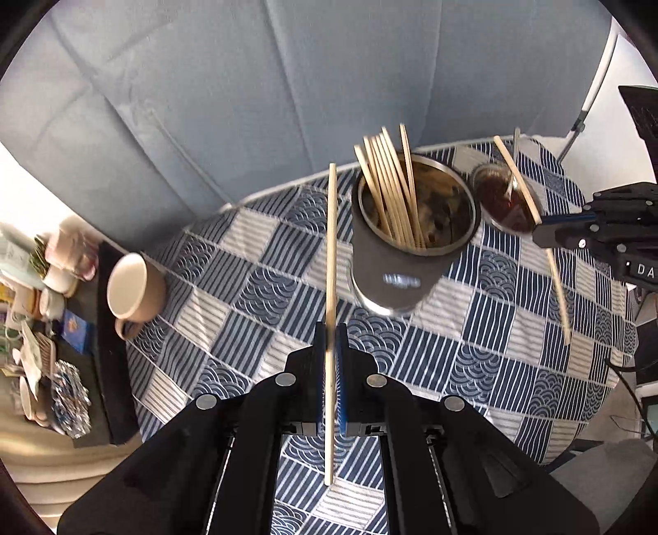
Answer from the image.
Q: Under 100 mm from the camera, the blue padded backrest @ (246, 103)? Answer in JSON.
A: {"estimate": false}
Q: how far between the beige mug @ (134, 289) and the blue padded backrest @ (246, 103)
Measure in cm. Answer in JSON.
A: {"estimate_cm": 30}
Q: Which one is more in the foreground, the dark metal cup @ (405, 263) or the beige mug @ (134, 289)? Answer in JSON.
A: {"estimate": "dark metal cup"}
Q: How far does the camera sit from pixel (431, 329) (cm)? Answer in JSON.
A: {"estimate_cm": 29}
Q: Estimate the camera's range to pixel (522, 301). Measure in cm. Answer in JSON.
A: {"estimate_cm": 29}
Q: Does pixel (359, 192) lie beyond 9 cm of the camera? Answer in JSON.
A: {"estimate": true}
